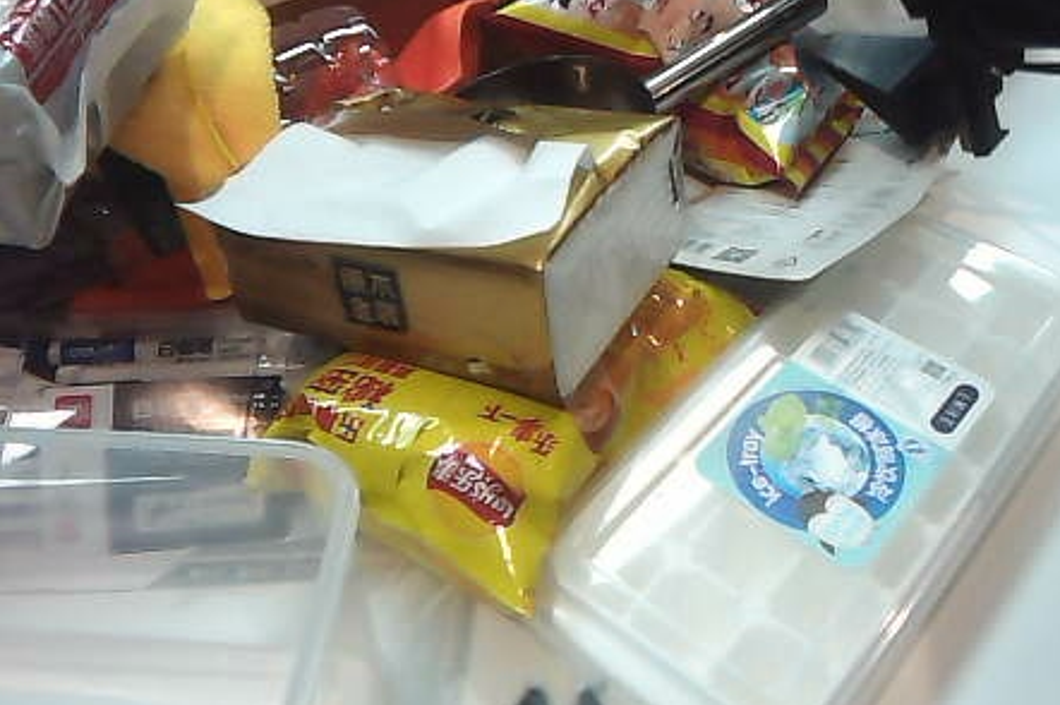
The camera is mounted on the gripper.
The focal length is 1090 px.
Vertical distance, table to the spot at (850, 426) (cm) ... 2.9
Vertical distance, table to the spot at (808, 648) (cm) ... 2.9
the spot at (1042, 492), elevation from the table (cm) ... 0.0
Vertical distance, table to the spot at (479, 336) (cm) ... 8.2
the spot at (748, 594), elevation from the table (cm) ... 2.7
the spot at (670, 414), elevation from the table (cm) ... 2.6
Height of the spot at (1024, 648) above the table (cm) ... 0.0
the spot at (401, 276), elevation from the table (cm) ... 9.7
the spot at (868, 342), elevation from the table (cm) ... 2.8
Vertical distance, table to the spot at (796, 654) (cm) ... 2.9
